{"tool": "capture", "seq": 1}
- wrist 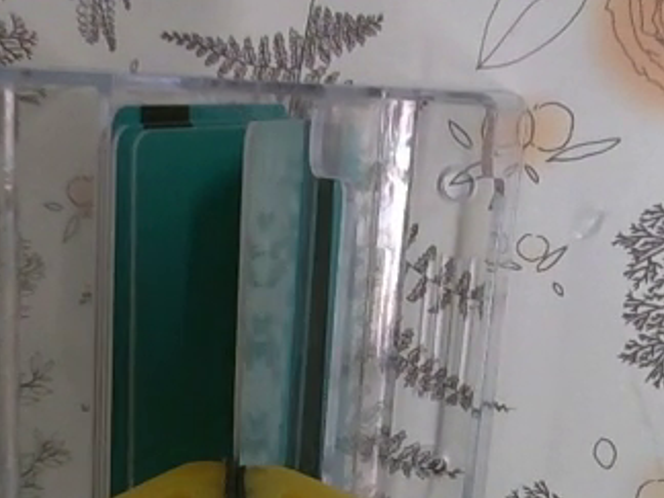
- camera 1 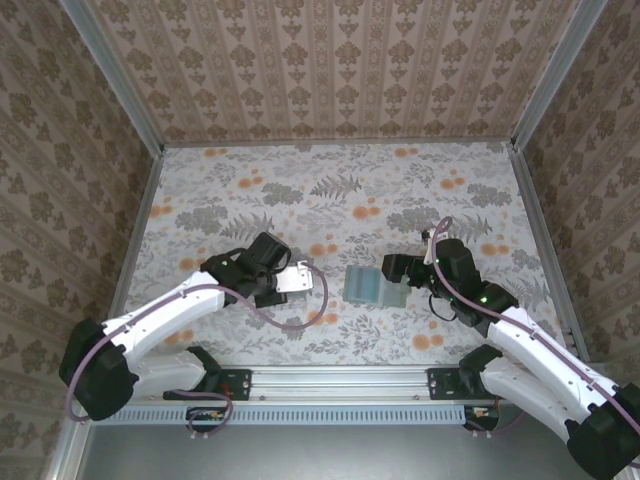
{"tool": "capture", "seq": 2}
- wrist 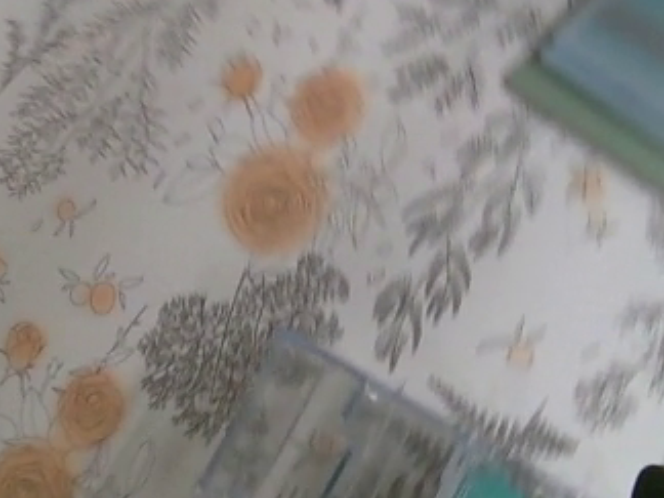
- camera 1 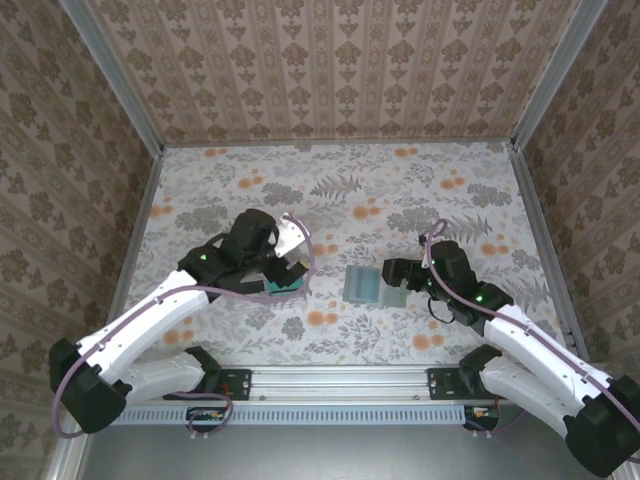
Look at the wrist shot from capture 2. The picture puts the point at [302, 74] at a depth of 31.5 cm.
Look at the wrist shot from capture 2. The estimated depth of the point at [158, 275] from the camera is 30.7 cm.
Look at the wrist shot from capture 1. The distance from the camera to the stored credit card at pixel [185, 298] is 11.4 cm.
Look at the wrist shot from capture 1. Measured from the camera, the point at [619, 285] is 16.8 cm away.
